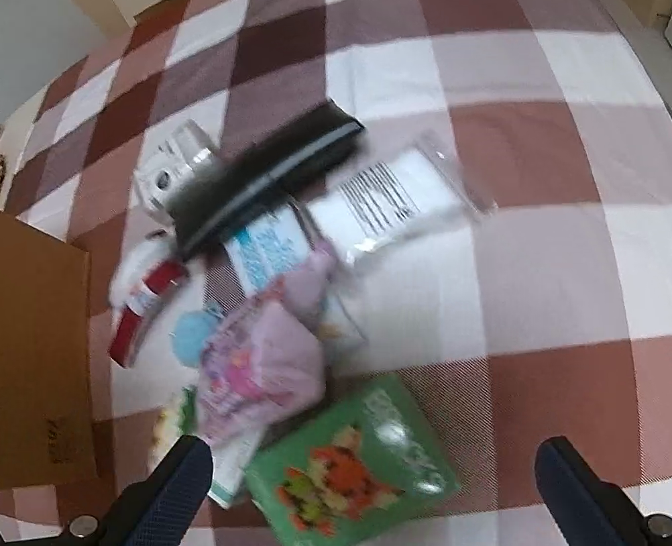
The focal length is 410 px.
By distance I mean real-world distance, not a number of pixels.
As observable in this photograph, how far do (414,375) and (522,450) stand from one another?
8.5 centimetres

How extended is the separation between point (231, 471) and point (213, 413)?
0.053 metres

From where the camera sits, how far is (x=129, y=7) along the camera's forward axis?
91.8 centimetres

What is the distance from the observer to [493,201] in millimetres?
273

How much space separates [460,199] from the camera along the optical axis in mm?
271

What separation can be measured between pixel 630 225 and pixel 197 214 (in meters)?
0.320

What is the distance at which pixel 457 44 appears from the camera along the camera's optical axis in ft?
1.078

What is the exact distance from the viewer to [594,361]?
22.1 cm

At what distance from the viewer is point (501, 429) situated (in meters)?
0.226

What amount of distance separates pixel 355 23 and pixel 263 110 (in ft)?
0.449

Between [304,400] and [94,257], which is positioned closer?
[304,400]

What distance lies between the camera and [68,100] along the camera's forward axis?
1.676 feet

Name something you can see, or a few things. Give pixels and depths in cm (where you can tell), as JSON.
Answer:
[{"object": "black pouch", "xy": [265, 177], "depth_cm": 29.1}, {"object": "green box", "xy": [352, 471], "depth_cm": 20.9}, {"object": "open cardboard box", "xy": [3, 339]}, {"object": "purple snack bag", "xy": [259, 364], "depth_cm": 19.1}, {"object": "blue pompom", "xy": [192, 331], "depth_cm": 28.7}]

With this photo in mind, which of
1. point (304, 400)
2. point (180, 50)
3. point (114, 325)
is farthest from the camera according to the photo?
point (180, 50)

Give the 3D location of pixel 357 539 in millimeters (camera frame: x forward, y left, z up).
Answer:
(196, -9, -148)

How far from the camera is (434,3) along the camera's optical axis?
0.354m

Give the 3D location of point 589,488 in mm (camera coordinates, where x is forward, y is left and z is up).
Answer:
(68, -55, -46)

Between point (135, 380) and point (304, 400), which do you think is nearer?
point (304, 400)
